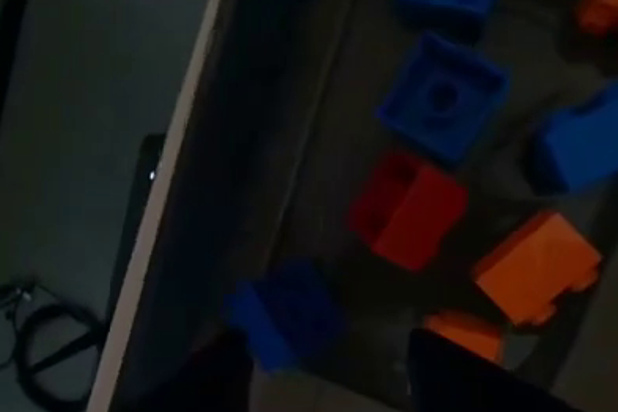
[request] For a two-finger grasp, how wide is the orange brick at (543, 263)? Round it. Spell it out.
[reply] three centimetres
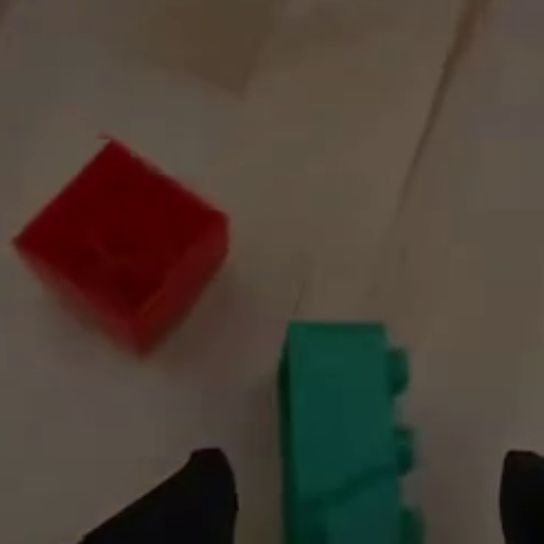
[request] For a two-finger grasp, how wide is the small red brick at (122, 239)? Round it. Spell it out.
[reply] four centimetres
